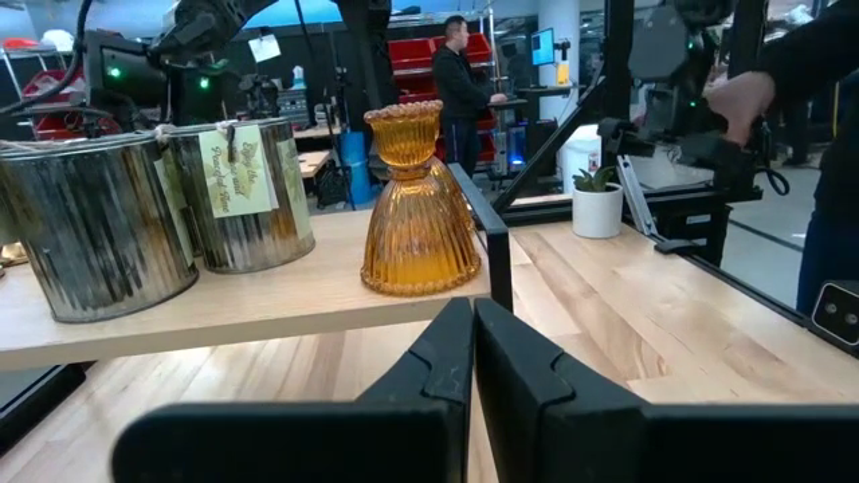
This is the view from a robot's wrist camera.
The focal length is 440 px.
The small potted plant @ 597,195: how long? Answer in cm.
10.8 cm
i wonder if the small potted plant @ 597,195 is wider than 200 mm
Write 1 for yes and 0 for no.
0
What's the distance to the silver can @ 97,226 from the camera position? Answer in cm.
21.8 cm
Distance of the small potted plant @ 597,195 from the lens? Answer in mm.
667 mm
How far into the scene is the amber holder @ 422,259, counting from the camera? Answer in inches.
8.8 in
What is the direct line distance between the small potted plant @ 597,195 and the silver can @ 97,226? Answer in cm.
62.2 cm
